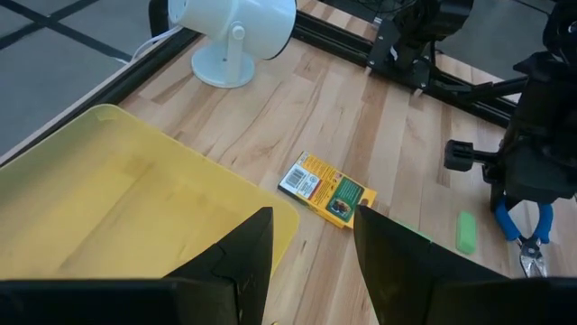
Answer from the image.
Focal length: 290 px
what is distance between pixel (561, 91) and pixel (563, 176)
I need it in millimeters. Reply in plain English.
Pixel (561, 91) and pixel (563, 176) are 92 mm apart.
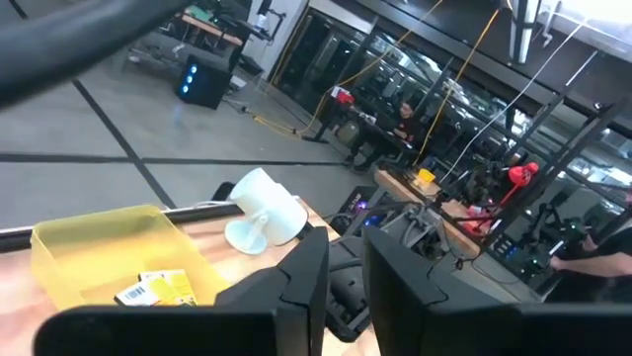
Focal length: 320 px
what is distance between pixel (98, 279) and pixel (459, 100)
I need it in millimeters. Reply in plain English.
Pixel (98, 279) and pixel (459, 100) are 4163 mm apart.
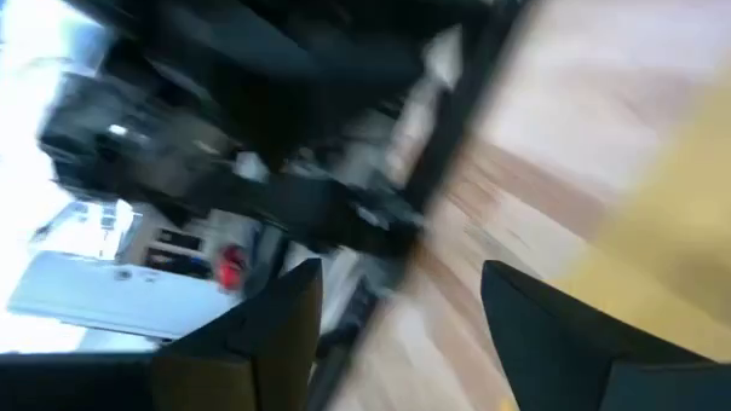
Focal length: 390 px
what is distance between pixel (713, 65) and pixel (361, 259)
I need it in millimeters. Reply in plain English.
Pixel (713, 65) and pixel (361, 259) are 450 mm apart.
